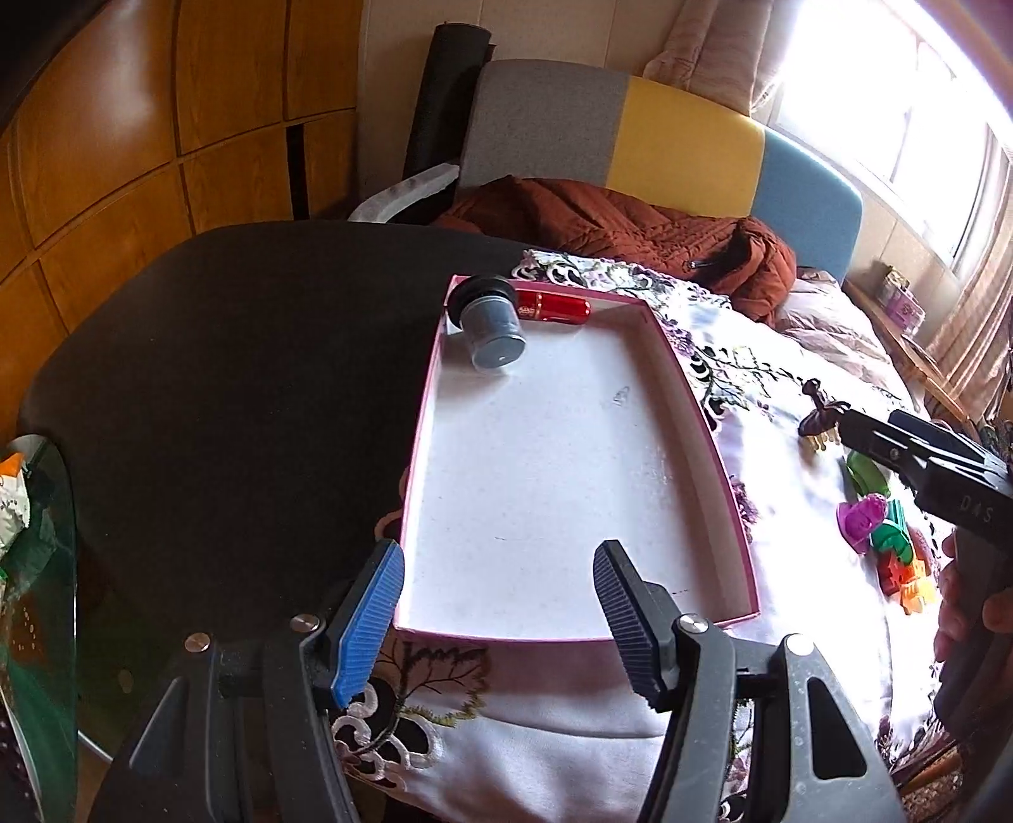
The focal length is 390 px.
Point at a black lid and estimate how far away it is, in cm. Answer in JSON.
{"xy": [476, 287], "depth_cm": 27.7}
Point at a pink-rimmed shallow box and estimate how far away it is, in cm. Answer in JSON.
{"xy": [561, 452], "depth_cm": 24.9}
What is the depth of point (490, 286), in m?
0.28
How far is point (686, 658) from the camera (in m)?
0.07
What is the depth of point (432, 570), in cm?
19.2
